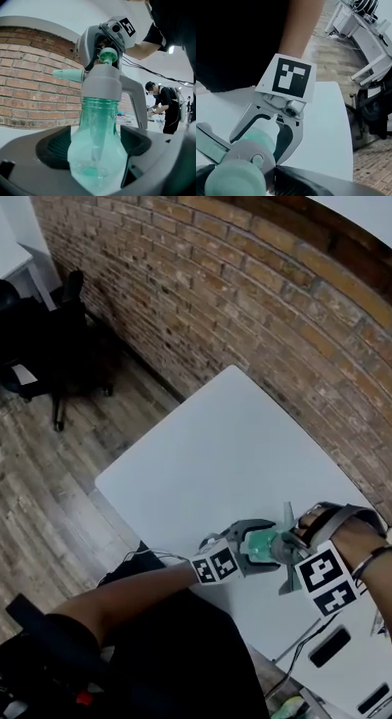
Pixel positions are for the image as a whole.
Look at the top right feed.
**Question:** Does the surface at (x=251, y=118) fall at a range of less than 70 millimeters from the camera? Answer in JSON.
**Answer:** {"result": false}

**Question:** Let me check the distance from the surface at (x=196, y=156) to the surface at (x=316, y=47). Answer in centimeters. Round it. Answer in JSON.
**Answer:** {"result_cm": 211}

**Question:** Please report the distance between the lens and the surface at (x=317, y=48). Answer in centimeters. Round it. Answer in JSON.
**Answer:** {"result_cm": 187}

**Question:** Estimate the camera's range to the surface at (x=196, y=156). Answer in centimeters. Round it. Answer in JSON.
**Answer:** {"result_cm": 22}

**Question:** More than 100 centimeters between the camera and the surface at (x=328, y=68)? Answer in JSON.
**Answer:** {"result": true}

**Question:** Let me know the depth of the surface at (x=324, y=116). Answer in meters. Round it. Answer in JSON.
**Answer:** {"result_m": 0.48}

